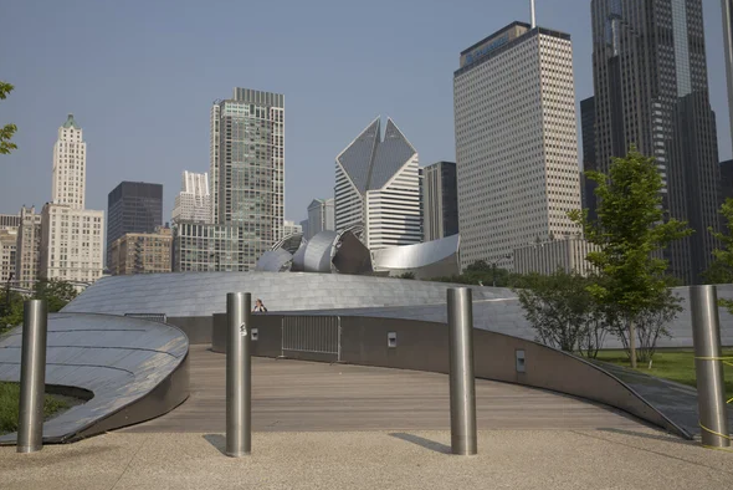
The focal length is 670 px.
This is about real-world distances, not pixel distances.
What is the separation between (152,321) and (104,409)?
6548mm

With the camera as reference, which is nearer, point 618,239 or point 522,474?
point 522,474

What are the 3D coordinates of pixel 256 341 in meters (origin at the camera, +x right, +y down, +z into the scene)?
(-3.23, 2.83, 19.57)

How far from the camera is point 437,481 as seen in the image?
5.01 meters

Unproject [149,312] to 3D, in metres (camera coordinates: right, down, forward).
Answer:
(-11.25, 3.52, 34.63)

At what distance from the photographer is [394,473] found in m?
5.29

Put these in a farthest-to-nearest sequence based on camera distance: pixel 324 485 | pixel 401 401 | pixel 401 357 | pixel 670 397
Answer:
pixel 401 357
pixel 401 401
pixel 670 397
pixel 324 485

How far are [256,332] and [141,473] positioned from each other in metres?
14.2

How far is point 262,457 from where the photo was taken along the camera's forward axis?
6023 mm

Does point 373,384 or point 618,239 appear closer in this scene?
point 373,384

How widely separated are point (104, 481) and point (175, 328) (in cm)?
796

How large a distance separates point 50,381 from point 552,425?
8.45m

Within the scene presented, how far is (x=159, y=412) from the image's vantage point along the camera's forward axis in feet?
27.9

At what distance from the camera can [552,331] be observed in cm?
1486

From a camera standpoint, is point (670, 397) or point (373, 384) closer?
point (670, 397)

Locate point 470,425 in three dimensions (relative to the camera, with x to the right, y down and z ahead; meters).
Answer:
(0.94, 1.63, 6.01)

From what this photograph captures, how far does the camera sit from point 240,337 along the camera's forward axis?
638cm

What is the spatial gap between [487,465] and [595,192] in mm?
11878

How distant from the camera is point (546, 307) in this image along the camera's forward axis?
14803 millimetres

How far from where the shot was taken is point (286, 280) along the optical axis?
36.5 metres

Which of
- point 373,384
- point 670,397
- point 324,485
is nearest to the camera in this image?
point 324,485

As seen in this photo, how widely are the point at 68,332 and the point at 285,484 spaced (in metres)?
11.2

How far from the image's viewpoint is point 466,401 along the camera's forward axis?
19.9 ft
